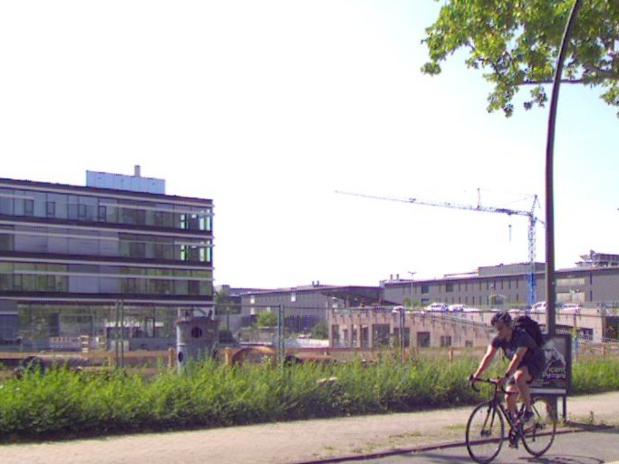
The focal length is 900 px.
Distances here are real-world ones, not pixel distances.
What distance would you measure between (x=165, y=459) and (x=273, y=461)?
1161 mm

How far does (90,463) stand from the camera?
9.08 meters

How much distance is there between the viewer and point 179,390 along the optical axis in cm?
1358

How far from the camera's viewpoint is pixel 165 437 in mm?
11344

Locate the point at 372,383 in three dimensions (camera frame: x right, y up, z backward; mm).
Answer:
(1145, -2654, -16125)

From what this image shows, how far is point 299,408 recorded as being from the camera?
14436mm

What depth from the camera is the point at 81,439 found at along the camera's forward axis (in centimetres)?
1118

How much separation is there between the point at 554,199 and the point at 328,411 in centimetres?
489

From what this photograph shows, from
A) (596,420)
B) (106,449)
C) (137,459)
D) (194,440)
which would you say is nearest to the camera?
(137,459)

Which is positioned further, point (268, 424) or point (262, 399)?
point (262, 399)

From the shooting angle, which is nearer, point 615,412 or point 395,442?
point 395,442

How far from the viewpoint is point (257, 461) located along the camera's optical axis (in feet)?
30.6

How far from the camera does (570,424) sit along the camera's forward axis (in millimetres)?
13181

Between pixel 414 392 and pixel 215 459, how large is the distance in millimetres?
7554

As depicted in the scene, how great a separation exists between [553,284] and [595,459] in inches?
167

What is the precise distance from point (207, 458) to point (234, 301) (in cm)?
694

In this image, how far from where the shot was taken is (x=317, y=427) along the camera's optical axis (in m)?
12.6

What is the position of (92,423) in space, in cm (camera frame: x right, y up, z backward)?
(-295, -250, -1206)

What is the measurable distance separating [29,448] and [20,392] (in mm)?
1404

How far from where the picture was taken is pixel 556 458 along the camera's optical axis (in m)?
10.2

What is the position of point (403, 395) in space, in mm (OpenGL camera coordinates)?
(1729, -2881, -16252)

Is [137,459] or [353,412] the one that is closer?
[137,459]

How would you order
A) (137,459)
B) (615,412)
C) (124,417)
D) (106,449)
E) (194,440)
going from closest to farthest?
(137,459), (106,449), (194,440), (124,417), (615,412)
